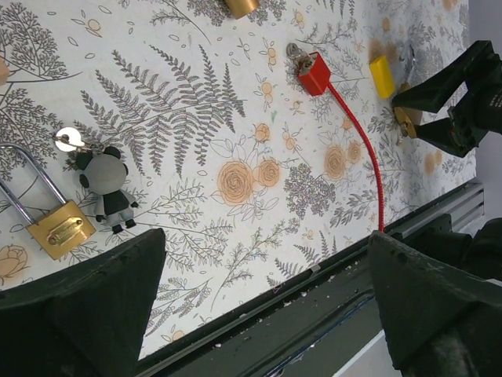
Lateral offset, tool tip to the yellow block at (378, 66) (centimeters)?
right: 14.6 cm

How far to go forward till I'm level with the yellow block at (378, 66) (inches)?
about 12.9 in

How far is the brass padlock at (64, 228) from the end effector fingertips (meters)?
about 0.137 m

